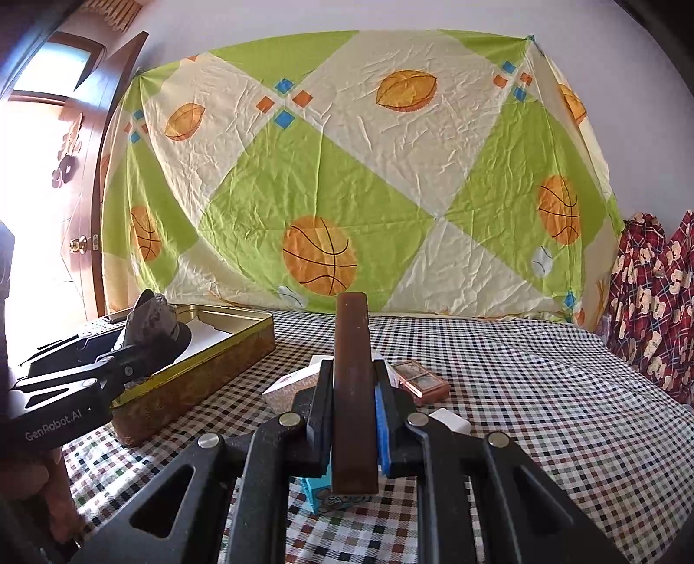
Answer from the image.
<question>What's the distance from my viewpoint to pixel (527, 254)? Roughly is fine. Write numbers in words.</question>
<answer>forty-seven centimetres</answer>
<question>Which of pixel (203, 195) and pixel (450, 113) is at the front, depth-wise?</question>
<answer>pixel (450, 113)</answer>
<question>Is pixel (390, 524) farther from the camera than pixel (486, 325)? Write 1 for yes and 0 for no.</question>
<answer>0</answer>
<question>At what distance from the camera does pixel (191, 162) appear? Roughly is fine. Write numbers in words.</question>
<answer>fifty-one centimetres</answer>
<question>Checking: how far is pixel (492, 182) from my camera right now? Roughly is fine. Write numbers in words.</question>
<answer>forty-six centimetres</answer>
